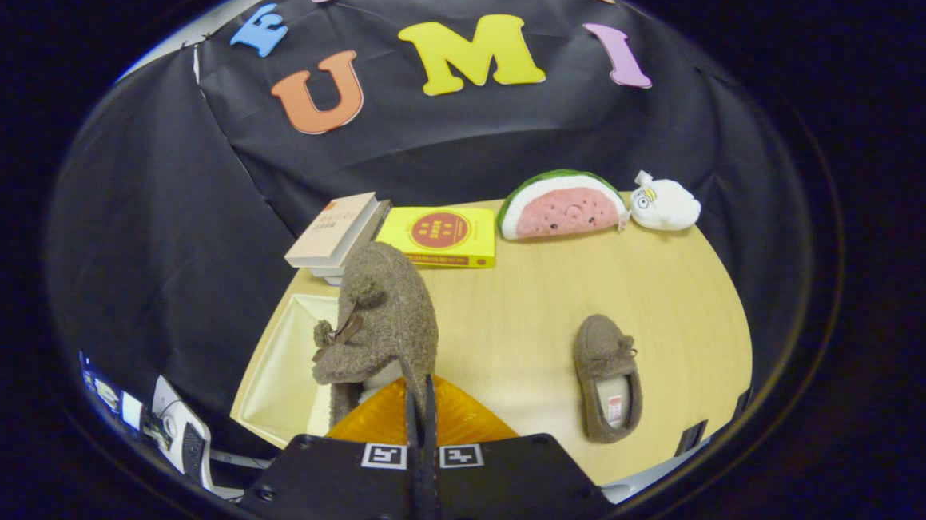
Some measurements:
How long is the yellow book at (x=444, y=236)? Roughly is fine.
around 27 cm
